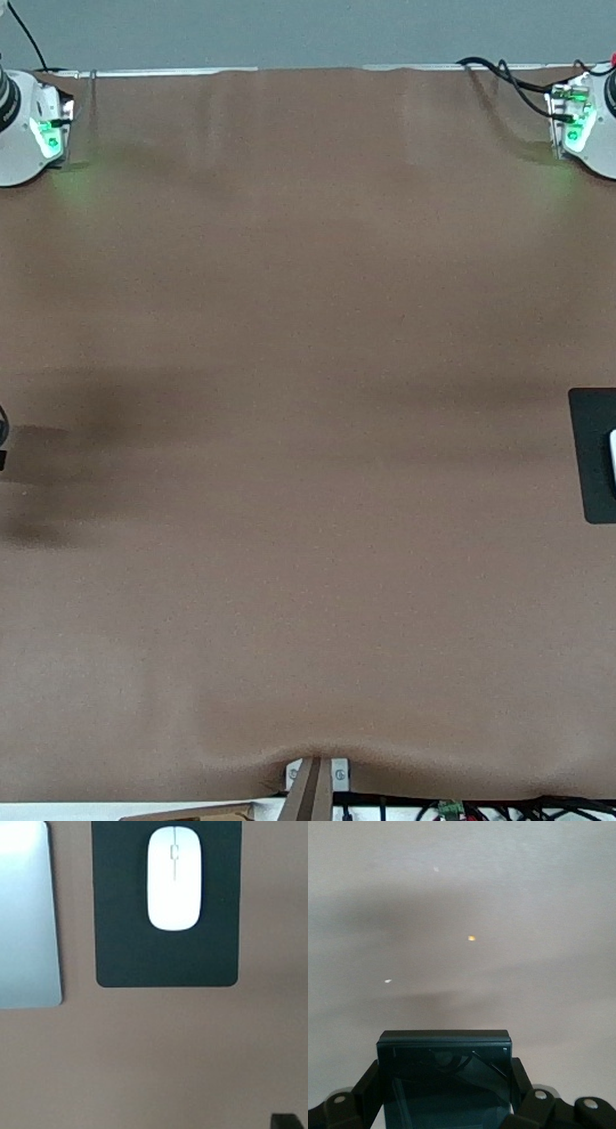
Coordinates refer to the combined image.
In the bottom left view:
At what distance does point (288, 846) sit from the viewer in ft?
1.838

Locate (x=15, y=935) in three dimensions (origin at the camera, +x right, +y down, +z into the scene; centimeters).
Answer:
(-15.7, -4.5, 57.6)

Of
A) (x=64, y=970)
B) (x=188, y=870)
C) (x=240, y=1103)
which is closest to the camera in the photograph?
(x=188, y=870)

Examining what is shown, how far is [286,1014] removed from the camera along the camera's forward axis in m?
0.613

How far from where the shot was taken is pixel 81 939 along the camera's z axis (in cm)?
58.6

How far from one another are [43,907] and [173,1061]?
239 mm

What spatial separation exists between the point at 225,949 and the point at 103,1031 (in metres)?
0.174

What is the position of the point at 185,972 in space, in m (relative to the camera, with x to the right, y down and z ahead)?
(0.037, -0.004, 0.598)

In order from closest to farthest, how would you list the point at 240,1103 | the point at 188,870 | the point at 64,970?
the point at 188,870, the point at 64,970, the point at 240,1103

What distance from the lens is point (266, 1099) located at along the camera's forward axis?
2.109 ft

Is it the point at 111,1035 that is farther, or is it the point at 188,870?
the point at 111,1035

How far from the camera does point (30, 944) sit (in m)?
0.579

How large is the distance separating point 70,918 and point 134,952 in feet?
0.270

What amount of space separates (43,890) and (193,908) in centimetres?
16.8

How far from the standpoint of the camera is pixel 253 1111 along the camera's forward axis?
0.647 metres

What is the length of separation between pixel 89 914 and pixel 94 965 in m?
0.060

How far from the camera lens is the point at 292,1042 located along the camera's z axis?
623 mm

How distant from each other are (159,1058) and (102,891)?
0.211m

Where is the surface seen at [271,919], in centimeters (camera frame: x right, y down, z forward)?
(13.4, -6.4, 58.2)

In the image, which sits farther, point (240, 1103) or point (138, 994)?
point (240, 1103)

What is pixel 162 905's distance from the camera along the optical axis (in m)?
0.567

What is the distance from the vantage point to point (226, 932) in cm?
58.5

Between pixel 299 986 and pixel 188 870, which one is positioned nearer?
pixel 188 870
